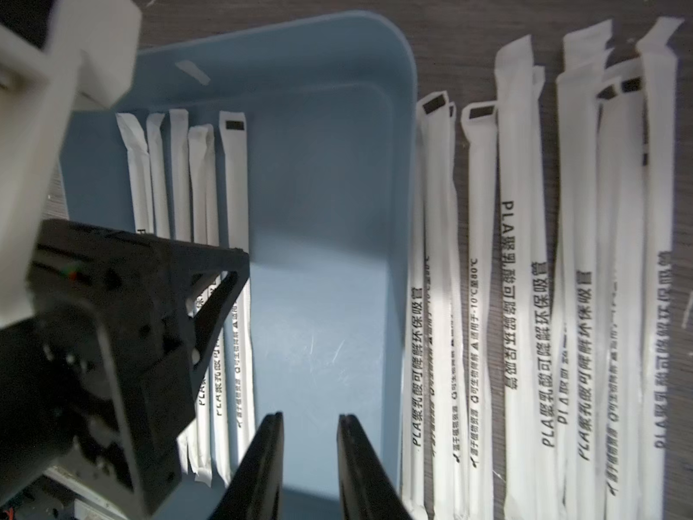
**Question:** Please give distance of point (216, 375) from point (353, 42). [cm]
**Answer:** 19.4 centimetres

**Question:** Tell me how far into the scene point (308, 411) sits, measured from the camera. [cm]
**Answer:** 18.8 centimetres

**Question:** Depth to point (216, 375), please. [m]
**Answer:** 0.190 metres

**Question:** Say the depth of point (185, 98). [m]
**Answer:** 0.160 metres

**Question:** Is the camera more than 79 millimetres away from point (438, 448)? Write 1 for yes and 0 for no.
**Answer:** 1

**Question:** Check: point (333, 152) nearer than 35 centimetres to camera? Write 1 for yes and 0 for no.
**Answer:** 1

